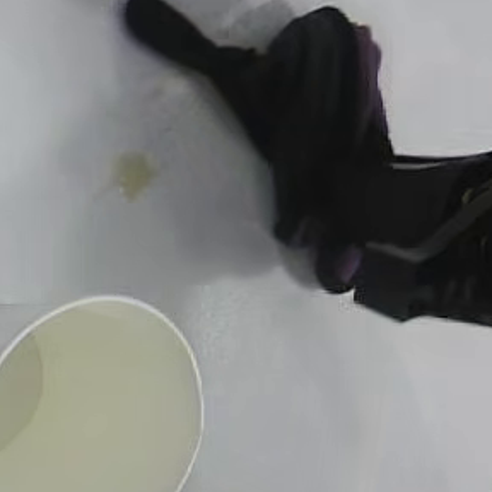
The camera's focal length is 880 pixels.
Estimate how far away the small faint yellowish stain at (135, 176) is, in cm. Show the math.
Actual span: about 1.4 cm
Opposite edges: (117, 158), (146, 187)
Apparent span = sqrt((146 - 117)^2 + (187 - 158)^2) = 41 px
Distance from the camera = focal length * actual span / apparent span = 880 * 1.4 / 41 = 30.0 cm
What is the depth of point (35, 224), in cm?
28.5
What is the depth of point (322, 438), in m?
0.38
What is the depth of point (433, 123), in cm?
39.1
